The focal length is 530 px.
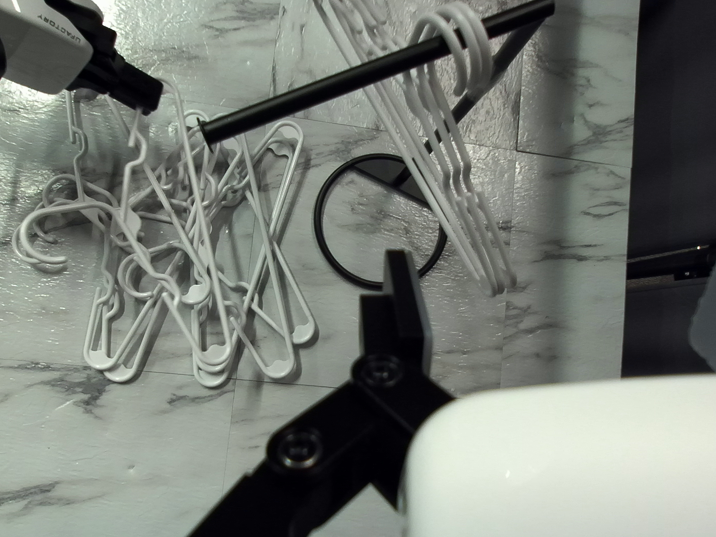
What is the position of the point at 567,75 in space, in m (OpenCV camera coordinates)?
(0.267, -0.247, 0.690)

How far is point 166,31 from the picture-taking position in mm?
601

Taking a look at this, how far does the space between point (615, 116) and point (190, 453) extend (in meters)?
0.661

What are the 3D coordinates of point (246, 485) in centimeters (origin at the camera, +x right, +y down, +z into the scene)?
(-1.9, 3.7, 8.9)

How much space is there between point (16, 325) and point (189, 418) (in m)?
0.206

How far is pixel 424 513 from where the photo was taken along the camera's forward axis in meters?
0.066

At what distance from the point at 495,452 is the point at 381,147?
23.30 inches

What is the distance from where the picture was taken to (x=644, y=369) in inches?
30.89

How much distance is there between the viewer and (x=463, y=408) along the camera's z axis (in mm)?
77

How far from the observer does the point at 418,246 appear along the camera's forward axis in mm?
633

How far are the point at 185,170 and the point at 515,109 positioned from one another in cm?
41.1

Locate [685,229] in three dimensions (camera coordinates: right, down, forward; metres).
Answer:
(0.453, -0.054, 0.750)

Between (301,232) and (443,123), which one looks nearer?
(443,123)

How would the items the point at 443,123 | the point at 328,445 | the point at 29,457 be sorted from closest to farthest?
the point at 328,445
the point at 443,123
the point at 29,457

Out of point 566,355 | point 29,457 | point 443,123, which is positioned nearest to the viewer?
point 443,123

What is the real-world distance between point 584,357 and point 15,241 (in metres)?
0.665

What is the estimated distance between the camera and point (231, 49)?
0.613 meters

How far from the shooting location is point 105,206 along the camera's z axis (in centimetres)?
55.9

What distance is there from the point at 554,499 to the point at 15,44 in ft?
1.656

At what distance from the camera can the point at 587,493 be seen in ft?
0.208

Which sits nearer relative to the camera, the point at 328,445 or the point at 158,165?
the point at 328,445

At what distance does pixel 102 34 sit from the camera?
448 millimetres

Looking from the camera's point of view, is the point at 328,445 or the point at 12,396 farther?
the point at 12,396
